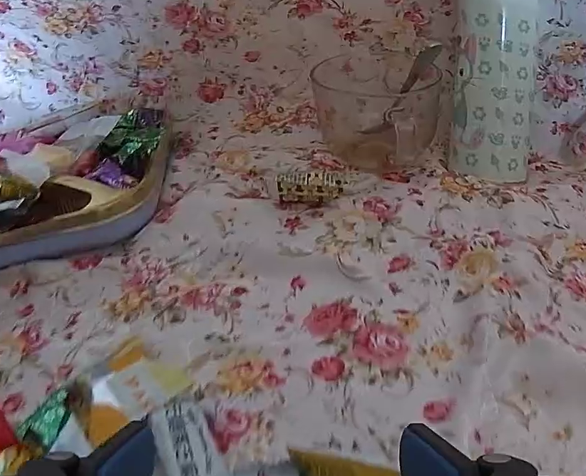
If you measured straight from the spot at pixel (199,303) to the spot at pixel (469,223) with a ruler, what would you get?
I'd say 178 mm.
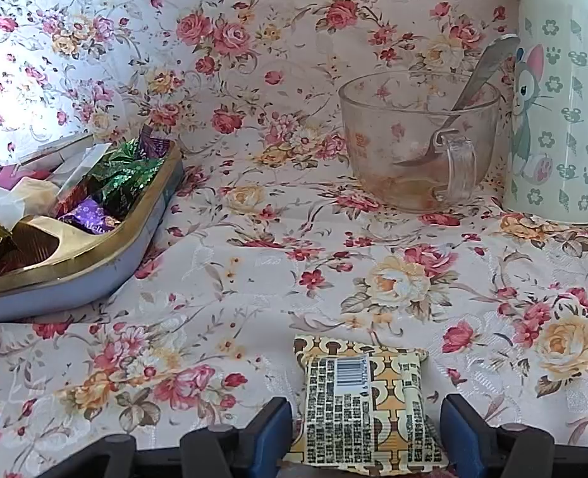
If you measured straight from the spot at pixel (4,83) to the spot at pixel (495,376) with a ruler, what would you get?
I'd say 484 mm.
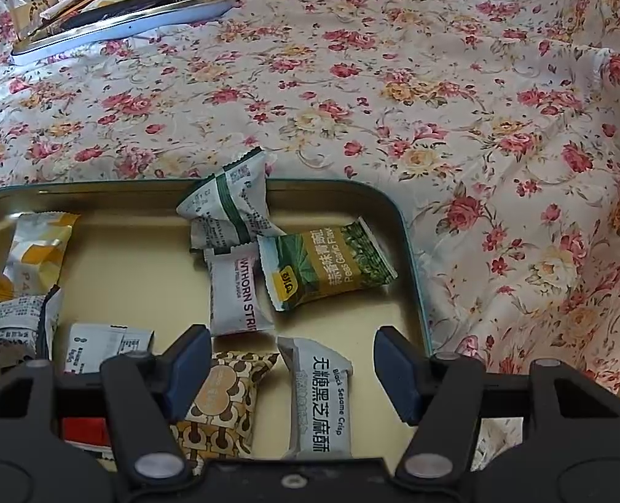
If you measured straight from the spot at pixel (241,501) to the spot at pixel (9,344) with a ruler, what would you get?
I'd say 224 mm.
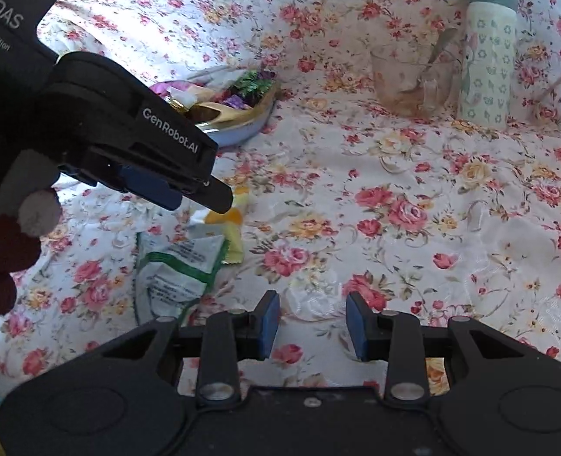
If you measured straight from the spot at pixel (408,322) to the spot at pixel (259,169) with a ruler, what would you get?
I'd say 230 mm.
